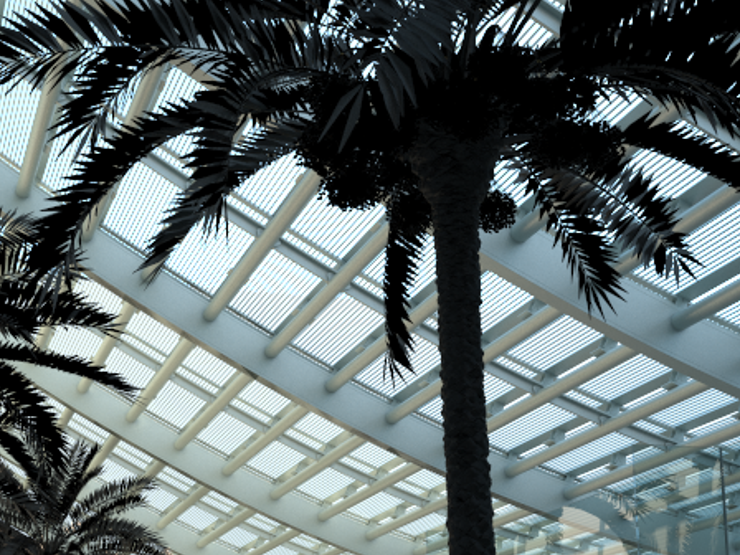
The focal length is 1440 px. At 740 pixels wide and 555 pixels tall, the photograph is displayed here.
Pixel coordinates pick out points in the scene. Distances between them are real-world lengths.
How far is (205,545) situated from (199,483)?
573cm

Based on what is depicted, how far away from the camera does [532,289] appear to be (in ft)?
47.5

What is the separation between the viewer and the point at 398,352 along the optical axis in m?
9.80

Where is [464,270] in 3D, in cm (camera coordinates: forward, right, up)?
(775, 50, 3)

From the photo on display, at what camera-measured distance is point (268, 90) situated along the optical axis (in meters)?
8.43

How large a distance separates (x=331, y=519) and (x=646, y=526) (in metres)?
19.0

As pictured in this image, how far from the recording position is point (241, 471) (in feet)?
83.3

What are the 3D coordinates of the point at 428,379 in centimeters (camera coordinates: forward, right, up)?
(1895, 77, -133)

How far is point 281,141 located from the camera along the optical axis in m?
8.89

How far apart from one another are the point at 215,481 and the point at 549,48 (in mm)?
18271

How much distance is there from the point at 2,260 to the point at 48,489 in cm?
270

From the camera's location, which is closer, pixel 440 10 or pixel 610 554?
pixel 440 10

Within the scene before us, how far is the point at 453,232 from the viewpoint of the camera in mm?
7812

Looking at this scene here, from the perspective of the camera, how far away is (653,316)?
48.2 ft

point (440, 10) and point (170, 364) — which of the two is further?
point (170, 364)

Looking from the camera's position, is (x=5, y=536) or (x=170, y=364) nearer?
(x=170, y=364)

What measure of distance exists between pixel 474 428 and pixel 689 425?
10994 millimetres

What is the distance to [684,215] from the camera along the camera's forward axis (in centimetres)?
1302

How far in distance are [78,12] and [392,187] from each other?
2036 millimetres

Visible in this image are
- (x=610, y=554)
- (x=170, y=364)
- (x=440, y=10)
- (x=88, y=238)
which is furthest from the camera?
(x=170, y=364)

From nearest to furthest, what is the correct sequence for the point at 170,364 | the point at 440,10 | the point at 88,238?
the point at 440,10 → the point at 88,238 → the point at 170,364

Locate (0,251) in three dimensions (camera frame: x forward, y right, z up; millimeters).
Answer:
(12007, -3022, 195)

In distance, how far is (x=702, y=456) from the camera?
23.9 feet
